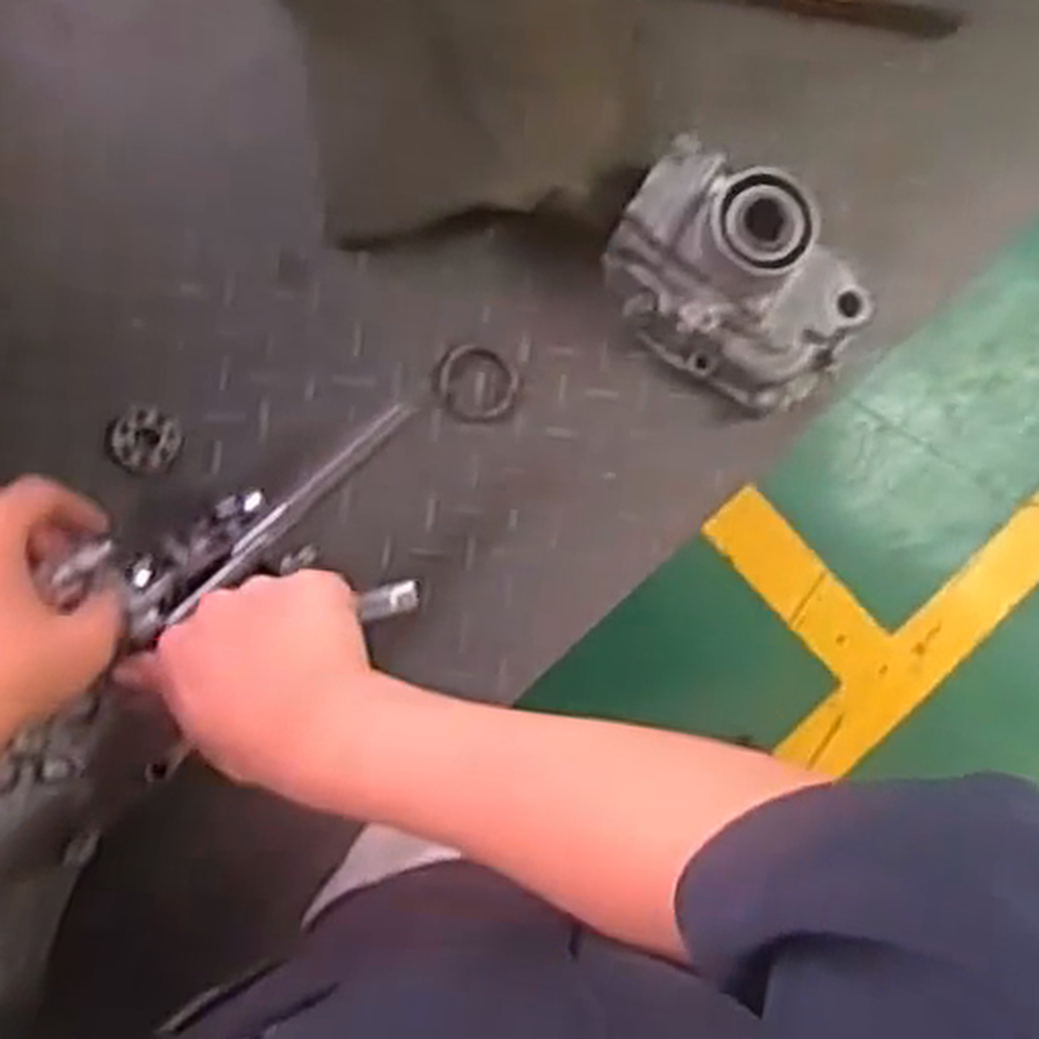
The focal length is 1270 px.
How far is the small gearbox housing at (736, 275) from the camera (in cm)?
80.9
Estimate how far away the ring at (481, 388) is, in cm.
85.0
